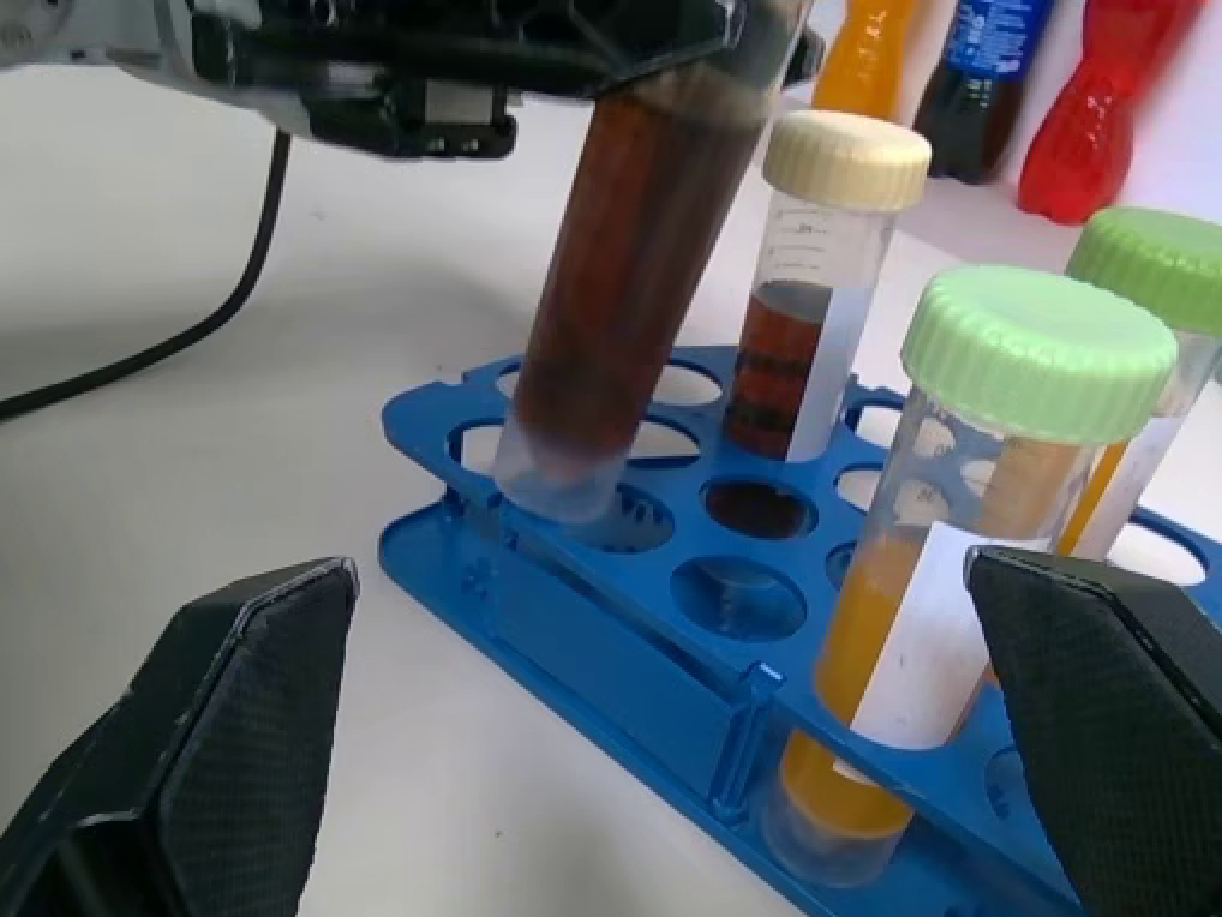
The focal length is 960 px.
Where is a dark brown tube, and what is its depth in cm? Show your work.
Location: (635, 267)
Edge pixels: (564, 212), (704, 270)
Size in the image = √((704 − 564)² + (270 − 212)²) = 152 px
Actual size ≈ 2.6 cm
Distance from the camera = focal length × actual size ÷ size in the image = 960 × 2.6 ÷ 152 = 16.4 cm
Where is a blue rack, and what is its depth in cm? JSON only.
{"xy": [618, 627], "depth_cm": 19.1}
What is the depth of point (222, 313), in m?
0.338
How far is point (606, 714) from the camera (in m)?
0.205
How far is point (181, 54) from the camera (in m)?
0.219
